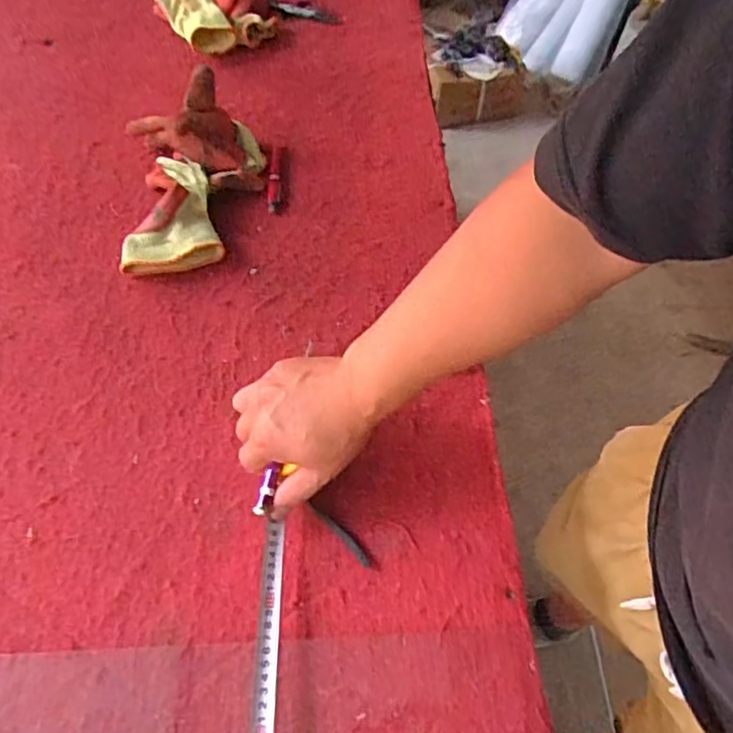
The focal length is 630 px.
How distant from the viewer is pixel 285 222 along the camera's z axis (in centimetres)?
84.8

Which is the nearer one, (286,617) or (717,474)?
(717,474)

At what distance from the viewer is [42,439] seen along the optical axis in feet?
2.190

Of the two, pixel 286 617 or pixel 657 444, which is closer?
pixel 286 617

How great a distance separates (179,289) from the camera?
0.785 meters

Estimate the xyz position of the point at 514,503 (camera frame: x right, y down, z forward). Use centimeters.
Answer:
(36.6, 33.6, 153.1)

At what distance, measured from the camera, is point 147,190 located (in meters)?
0.874

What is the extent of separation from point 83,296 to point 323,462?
418 millimetres

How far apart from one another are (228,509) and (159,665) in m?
0.143

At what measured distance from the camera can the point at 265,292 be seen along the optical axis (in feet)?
2.529

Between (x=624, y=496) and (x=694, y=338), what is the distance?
4.363 feet

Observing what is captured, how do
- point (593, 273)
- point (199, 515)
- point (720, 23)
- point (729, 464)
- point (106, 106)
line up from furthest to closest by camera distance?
point (106, 106) → point (199, 515) → point (593, 273) → point (729, 464) → point (720, 23)

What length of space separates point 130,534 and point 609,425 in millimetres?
1424

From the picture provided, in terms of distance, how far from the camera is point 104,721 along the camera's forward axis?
516mm

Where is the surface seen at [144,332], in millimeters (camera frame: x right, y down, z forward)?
(-259, -40, 747)

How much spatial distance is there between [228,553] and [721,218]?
0.484 metres

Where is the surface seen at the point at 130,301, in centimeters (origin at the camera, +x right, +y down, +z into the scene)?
(-28.7, -8.0, 77.9)

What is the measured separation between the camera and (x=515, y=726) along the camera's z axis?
506 millimetres

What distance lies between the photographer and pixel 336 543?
59.2 cm

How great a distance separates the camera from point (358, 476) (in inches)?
24.64

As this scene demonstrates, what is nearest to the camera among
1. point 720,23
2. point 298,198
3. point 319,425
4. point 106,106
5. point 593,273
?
point 720,23

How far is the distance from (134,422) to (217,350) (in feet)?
0.389

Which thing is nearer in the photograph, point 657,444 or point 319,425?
point 319,425
